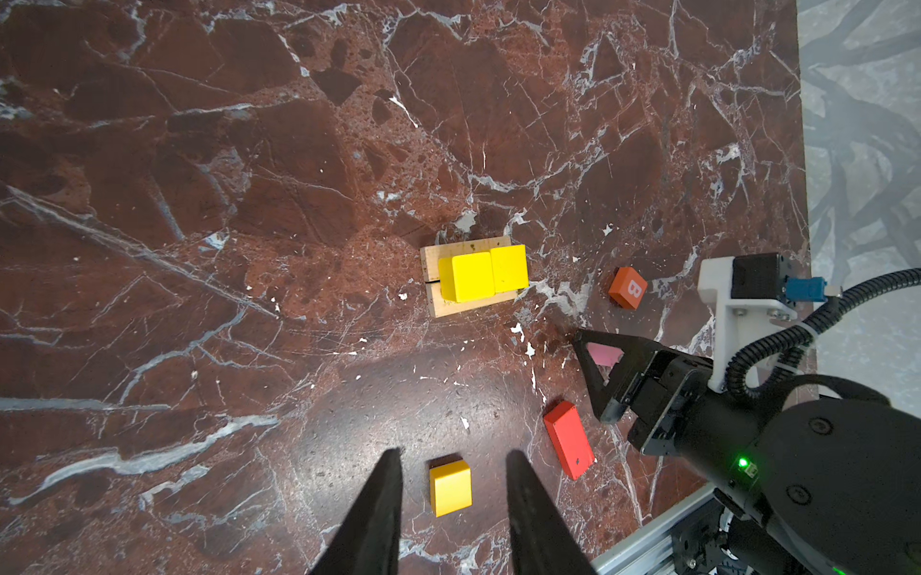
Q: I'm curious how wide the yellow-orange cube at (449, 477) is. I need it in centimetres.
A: Just about 3.3 centimetres.
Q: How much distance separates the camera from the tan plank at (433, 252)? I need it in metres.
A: About 0.244 metres from the camera.
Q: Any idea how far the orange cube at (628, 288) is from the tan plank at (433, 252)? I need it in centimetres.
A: About 20.6 centimetres apart.
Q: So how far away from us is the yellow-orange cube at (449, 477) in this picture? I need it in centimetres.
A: 25.4 centimetres or so.
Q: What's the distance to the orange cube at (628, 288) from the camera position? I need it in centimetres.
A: Roughly 32.3 centimetres.
